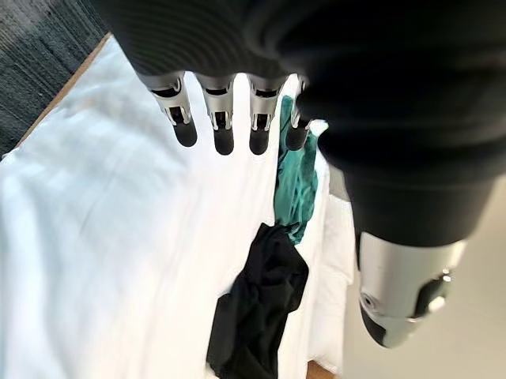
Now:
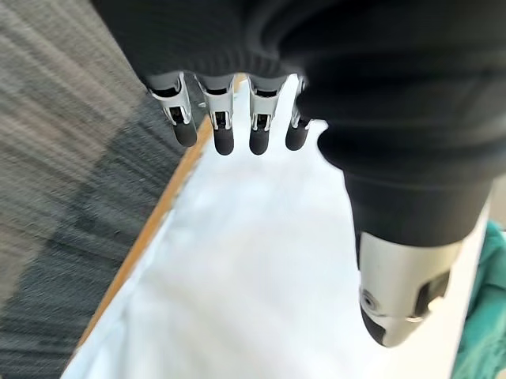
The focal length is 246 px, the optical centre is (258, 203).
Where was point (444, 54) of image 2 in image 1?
on the gripper
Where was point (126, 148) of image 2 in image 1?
[24, 58]
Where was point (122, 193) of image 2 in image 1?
[17, 103]
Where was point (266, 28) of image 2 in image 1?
on the gripper
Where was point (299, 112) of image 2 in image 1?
on the gripper
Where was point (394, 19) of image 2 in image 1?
on the gripper
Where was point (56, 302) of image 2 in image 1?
out of view
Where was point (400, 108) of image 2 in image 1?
on the gripper
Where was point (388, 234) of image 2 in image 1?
on the gripper
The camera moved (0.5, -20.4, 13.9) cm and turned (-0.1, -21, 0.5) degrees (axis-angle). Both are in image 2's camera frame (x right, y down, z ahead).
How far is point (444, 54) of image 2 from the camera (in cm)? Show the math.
In image 1: it moves with the camera, so can't triangulate
Estimated depth ≈ 4.2 cm
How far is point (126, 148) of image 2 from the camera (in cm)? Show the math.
In image 1: (24, 58)
Lens distortion: small
With the camera's turn undone = (24, 58) rotated by (0.1, 21, -0.5) degrees = (155, 90)
Disparity in y = 90 - 148 = -58 px
Pixels from centre = 90 - 203 = -113 px
Depth = (focal length · move down - pixels from centre · move ahead) / disparity = (246 · (-20.4) - (-113) · 13.9) / (-58) = (-5018.4 - (-1570.7)) / (-58) = -3447.7 / (-58) = 59.4 cm
